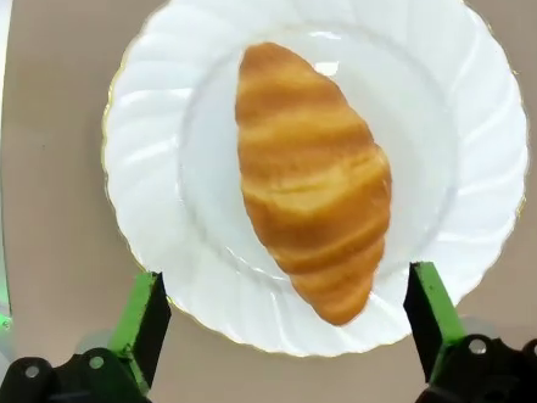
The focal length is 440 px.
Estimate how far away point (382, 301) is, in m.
0.233
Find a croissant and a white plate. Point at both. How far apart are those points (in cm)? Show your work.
Croissant: at (312, 174), depth ≈ 18.1 cm
White plate: at (447, 74), depth ≈ 20.0 cm
Offset in the image plane ≈ 8.5 cm
Depth offset = 20.0 - 18.1 = 1.9 cm
Total distance = √(offset in the image plane² + depth offset²) = √(8.5² + 1.9²) = 8.7 cm
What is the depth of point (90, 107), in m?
0.230
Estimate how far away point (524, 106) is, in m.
0.209
